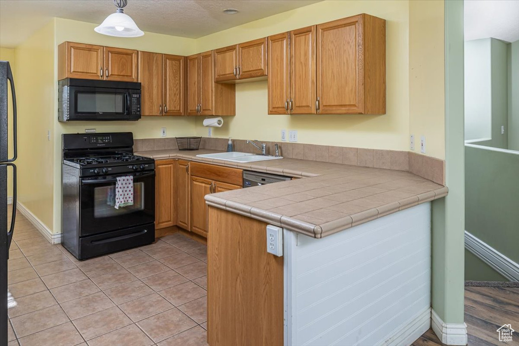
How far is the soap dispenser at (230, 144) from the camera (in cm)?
426.2
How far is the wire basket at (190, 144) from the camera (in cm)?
462.1
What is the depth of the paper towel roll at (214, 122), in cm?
429.3
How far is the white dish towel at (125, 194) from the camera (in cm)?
360.2
